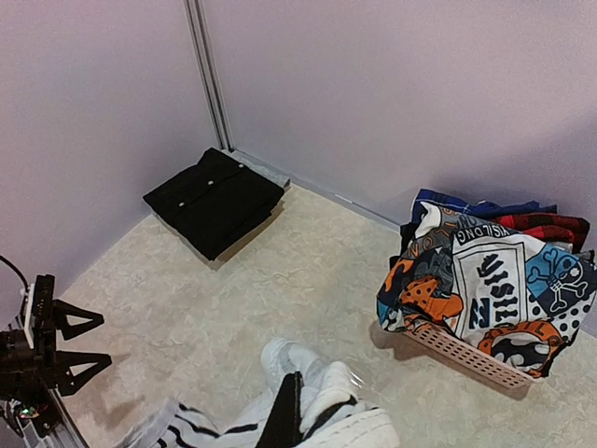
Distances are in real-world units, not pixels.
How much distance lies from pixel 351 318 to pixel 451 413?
23.6 cm

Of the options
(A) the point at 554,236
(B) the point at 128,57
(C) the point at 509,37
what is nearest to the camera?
(C) the point at 509,37

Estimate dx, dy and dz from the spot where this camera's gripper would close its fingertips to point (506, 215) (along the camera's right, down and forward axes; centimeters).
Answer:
(29.1, -6.4, 29.5)

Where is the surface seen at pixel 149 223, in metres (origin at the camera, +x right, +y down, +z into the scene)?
(-0.361, 0.002, 0.707)

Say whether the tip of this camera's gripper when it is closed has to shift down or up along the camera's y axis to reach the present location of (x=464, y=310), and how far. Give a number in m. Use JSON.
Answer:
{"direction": "down", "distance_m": 0.071}

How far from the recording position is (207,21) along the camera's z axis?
1.996ft

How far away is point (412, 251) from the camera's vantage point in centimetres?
40.4

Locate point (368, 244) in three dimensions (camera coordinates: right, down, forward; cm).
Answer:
(13.7, 4.2, 62.6)

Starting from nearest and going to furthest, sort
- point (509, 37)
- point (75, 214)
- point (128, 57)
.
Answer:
point (509, 37) < point (128, 57) < point (75, 214)

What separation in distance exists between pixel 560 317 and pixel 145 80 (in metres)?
0.879

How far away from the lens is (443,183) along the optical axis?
0.516m

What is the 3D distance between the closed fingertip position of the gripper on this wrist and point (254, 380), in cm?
42.4

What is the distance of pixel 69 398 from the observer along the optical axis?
426 mm

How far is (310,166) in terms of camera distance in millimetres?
727

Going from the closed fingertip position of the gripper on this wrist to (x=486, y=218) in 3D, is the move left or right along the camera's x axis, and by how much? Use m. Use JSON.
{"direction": "right", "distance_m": 0.265}

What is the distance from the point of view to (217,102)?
2.571 ft

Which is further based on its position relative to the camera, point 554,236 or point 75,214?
point 75,214

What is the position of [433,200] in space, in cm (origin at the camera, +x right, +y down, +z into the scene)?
(22.5, -3.8, 50.5)

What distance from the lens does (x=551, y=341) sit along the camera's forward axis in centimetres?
33.6

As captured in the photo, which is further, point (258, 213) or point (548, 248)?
point (258, 213)

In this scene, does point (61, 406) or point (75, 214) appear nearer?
point (61, 406)

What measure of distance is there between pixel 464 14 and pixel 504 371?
0.505 meters

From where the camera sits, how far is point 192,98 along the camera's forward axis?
2.415 feet

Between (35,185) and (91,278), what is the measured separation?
24.4 cm

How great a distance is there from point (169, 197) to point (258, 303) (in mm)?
328

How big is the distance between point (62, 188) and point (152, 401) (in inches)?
18.32

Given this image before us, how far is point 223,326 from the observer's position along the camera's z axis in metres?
0.528
